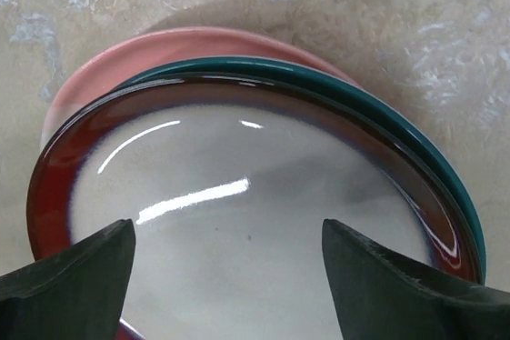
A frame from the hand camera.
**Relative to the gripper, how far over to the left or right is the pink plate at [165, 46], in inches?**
Left: 1.0 inches

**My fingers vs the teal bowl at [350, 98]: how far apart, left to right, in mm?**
Right: 43 millimetres

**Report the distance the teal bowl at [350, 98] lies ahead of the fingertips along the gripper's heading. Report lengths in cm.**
2.3 centimetres

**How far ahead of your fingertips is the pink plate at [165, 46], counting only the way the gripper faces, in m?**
0.068 metres

